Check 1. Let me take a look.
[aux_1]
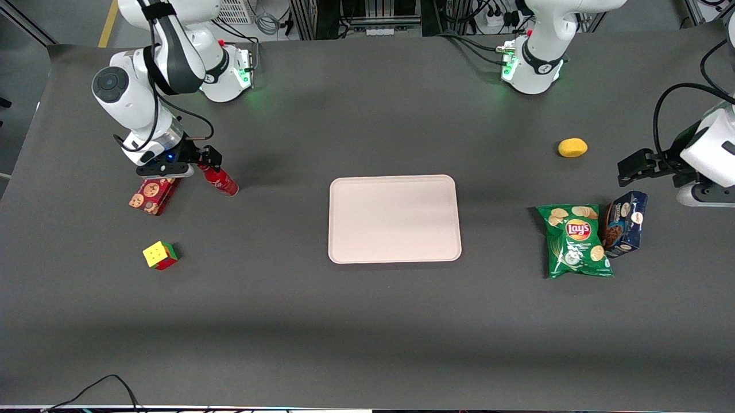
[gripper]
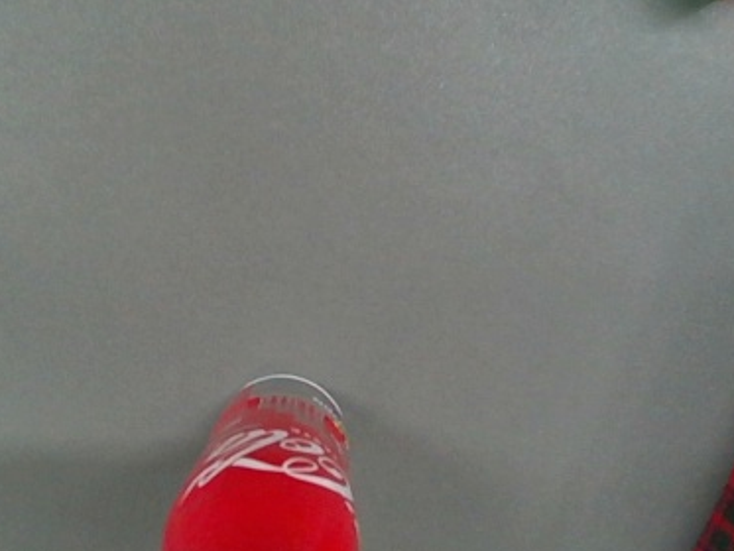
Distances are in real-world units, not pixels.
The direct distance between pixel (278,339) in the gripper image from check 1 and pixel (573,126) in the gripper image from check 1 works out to 0.141 m.
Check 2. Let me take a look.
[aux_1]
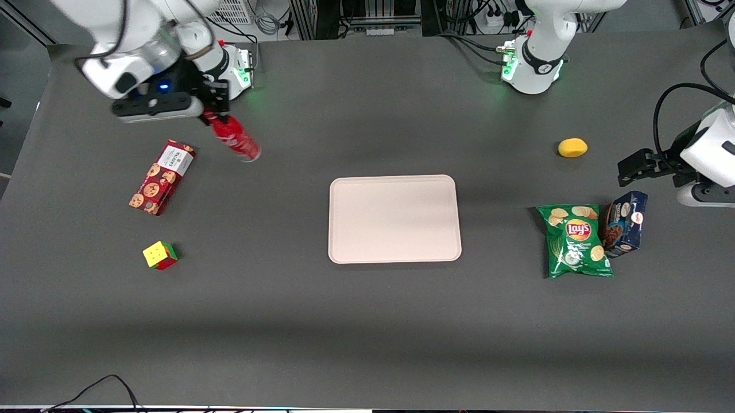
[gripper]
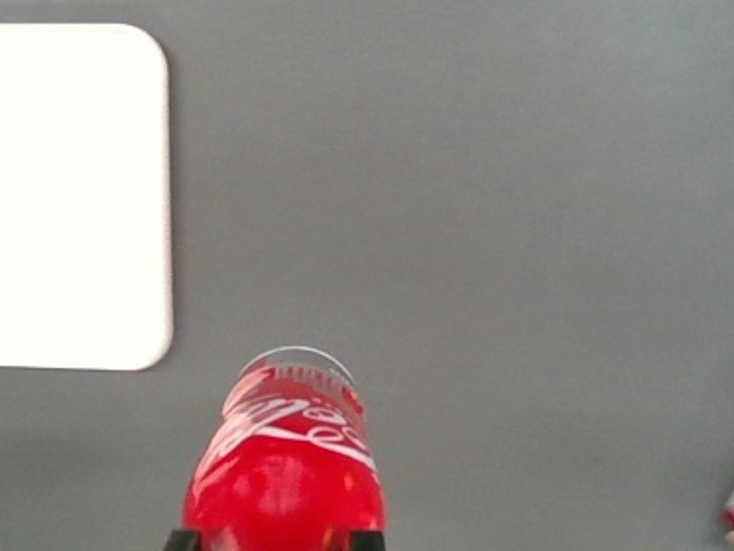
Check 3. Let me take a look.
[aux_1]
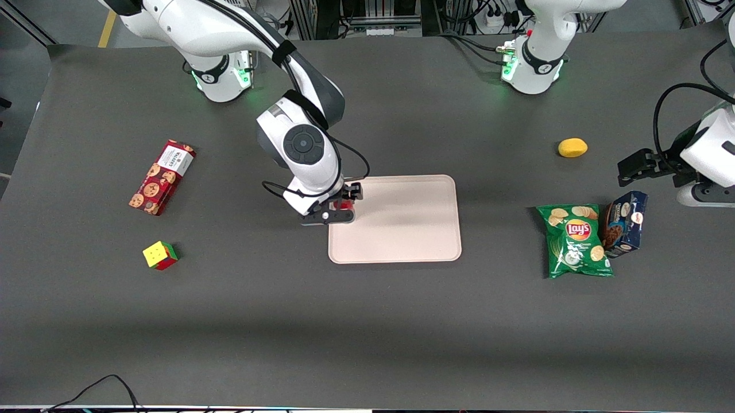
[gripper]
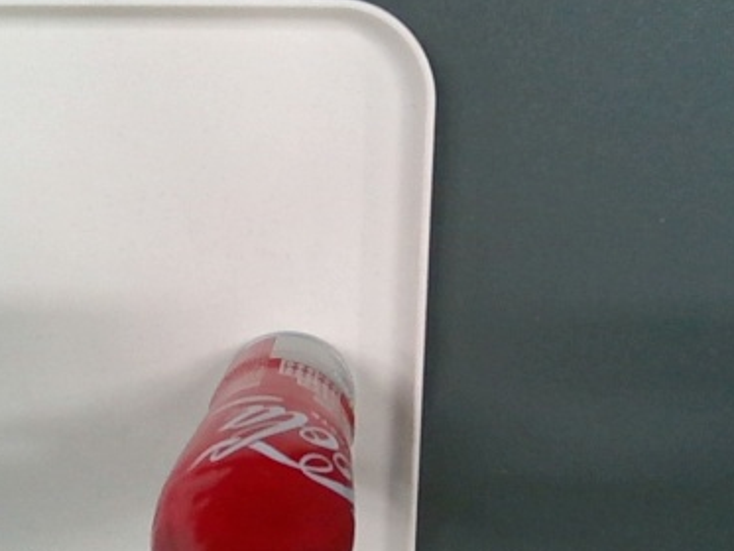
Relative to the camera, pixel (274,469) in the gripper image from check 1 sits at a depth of 0.189 m.
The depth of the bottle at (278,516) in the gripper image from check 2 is 0.160 m.
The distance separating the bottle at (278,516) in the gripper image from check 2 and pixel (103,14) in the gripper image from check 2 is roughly 0.516 m.
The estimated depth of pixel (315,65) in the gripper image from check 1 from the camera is 0.294 m.
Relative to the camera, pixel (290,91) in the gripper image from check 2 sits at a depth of 0.581 m.
